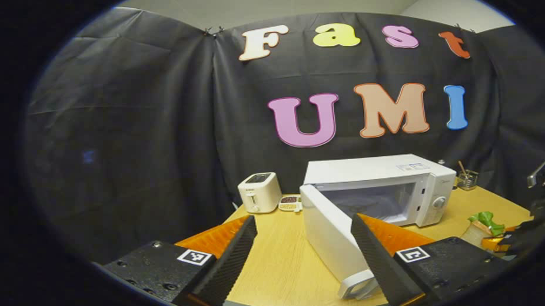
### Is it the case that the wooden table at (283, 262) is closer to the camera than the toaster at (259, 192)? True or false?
true

